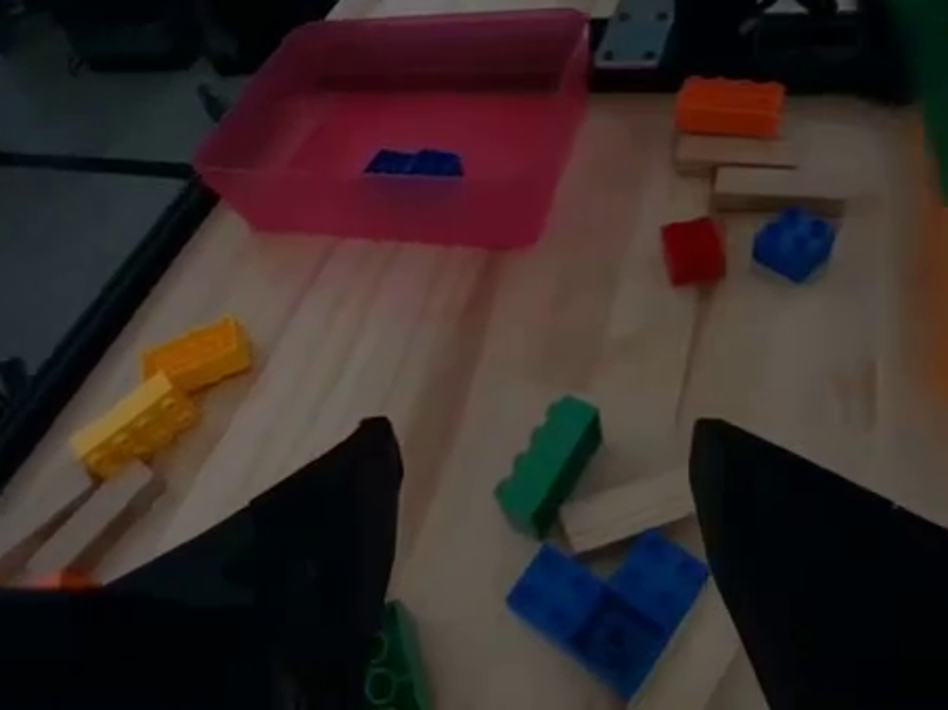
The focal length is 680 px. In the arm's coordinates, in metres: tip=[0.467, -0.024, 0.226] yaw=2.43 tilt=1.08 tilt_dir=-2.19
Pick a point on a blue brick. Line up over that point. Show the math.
Blue brick: at (792, 241)
Where the gripper would land: below the picture
Offset right in the picture: about 0.127 m
Offset up in the picture: about 0.235 m
Picture right, in the arm's axes = (cos(yaw), sin(yaw)) = (cos(2.43), sin(2.43)) = (-0.757, 0.653)
Picture up, in the arm's axes = (-sin(yaw), cos(yaw)) = (-0.653, -0.757)
Move = offset right * picture right + offset up * picture up = 0.127 * (-0.757, 0.653) + 0.235 * (-0.653, -0.757) = (-0.250, -0.095) m
Target = tip + move = (0.467, -0.024) + (-0.250, -0.095) = (0.217, -0.119) m
Distance to move = sqrt((-0.250)^2 + (-0.095)^2) = 0.267 m
Lined up already (within 0.02 m)? 0.267 >= 0.02, so no
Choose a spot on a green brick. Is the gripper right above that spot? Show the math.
Green brick: at (536, 489)
Where the gripper would land: below the picture
Offset right in the picture: about -0.023 m
Offset up in the picture: about 0.096 m
Picture right, in the arm's axes = (cos(yaw), sin(yaw)) = (cos(2.43), sin(2.43)) = (-0.757, 0.653)
Picture up, in the arm's axes = (-sin(yaw), cos(yaw)) = (-0.653, -0.757)
Move = offset right * picture right + offset up * picture up = -0.023 * (-0.757, 0.653) + 0.096 * (-0.653, -0.757) = (-0.045, -0.088) m
Target = tip + move = (0.467, -0.024) + (-0.045, -0.088) = (0.422, -0.112) m
Distance to move = sqrt((-0.045)^2 + (-0.088)^2) = 0.099 m
Lined up (within 0.02 m)? 0.099 >= 0.02, so no
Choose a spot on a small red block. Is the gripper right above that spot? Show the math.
Small red block: at (693, 246)
Where the gripper would land: below the picture
Offset right in the picture: about 0.075 m
Offset up in the picture: about 0.243 m
Picture right, in the arm's axes = (cos(yaw), sin(yaw)) = (cos(2.43), sin(2.43)) = (-0.757, 0.653)
Picture up, in the arm's axes = (-sin(yaw), cos(yaw)) = (-0.653, -0.757)
Move = offset right * picture right + offset up * picture up = 0.075 * (-0.757, 0.653) + 0.243 * (-0.653, -0.757) = (-0.215, -0.135) m
Target = tip + move = (0.467, -0.024) + (-0.215, -0.135) = (0.252, -0.159) m
Distance to move = sqrt((-0.215)^2 + (-0.135)^2) = 0.254 m
Lined up (within 0.02 m)? 0.254 >= 0.02, so no
